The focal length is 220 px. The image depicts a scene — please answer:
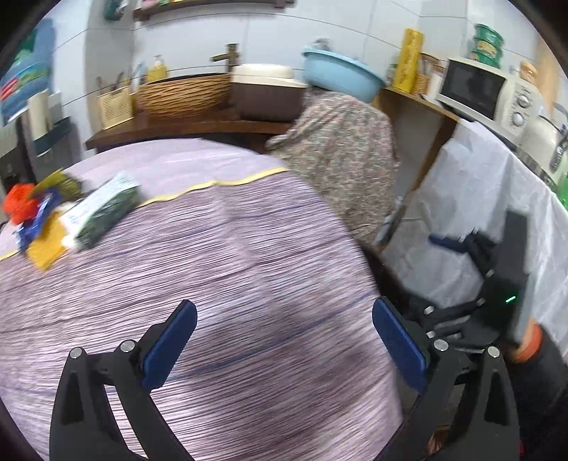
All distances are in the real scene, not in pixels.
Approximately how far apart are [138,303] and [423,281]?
738 millimetres

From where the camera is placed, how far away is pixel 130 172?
0.323 metres

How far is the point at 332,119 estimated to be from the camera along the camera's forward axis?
0.600 metres

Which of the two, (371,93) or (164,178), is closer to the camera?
(164,178)

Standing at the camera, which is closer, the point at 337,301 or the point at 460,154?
the point at 337,301

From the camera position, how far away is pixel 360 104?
1.908 ft

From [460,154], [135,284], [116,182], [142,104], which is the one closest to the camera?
[135,284]

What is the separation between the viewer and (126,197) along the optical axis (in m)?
0.235

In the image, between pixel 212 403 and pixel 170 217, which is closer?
pixel 212 403

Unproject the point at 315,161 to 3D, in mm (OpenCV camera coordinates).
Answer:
(104, -254, 691)

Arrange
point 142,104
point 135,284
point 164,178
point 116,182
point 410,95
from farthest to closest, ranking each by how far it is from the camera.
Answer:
point 410,95
point 142,104
point 164,178
point 116,182
point 135,284

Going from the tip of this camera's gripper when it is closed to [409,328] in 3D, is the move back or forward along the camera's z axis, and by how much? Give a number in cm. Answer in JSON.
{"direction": "back", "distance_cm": 5.5}

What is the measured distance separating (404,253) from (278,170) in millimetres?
596

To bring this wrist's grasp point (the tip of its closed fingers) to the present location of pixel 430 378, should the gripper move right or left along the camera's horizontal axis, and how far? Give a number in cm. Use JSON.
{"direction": "right", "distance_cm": 5.0}

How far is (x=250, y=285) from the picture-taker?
21.3 cm

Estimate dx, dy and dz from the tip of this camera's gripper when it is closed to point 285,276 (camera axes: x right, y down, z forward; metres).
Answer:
(0.002, 0.005, 0.097)

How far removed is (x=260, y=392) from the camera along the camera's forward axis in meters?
0.142

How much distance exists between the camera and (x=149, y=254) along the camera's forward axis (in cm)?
21.7

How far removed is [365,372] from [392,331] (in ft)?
0.374

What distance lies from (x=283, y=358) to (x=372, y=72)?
2.629ft

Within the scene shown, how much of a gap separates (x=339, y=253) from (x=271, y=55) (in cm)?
100.4

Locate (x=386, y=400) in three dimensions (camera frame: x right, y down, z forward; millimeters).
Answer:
(94, 150, 144)

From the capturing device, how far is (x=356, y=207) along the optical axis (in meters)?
0.863

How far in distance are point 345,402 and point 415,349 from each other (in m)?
0.124

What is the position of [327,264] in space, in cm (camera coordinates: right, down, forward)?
(5.0, 3.0, 24.7)

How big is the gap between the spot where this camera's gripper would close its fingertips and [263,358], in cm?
7.7

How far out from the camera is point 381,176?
2.535 ft
